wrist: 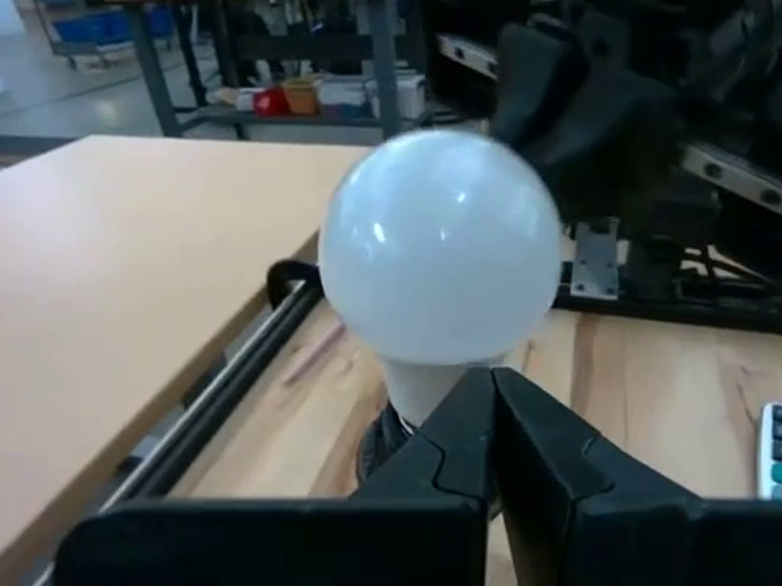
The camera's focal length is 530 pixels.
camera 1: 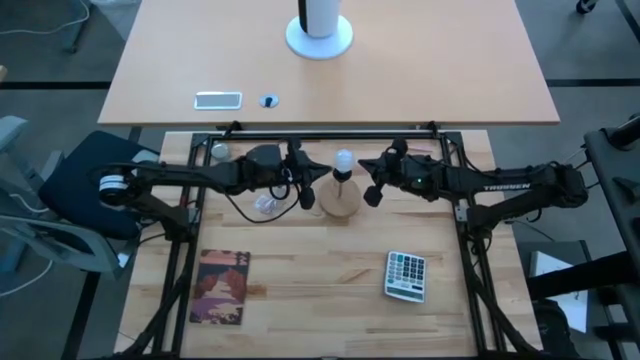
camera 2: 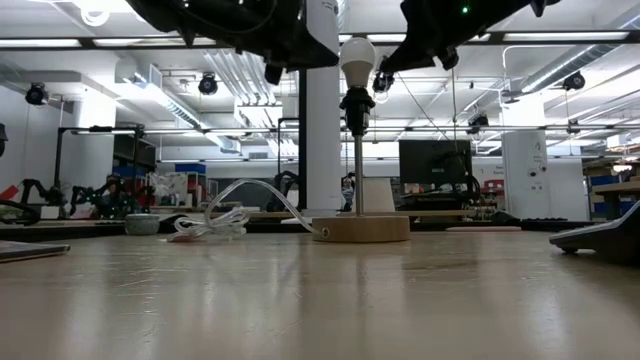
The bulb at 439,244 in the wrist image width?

~6.1 cm

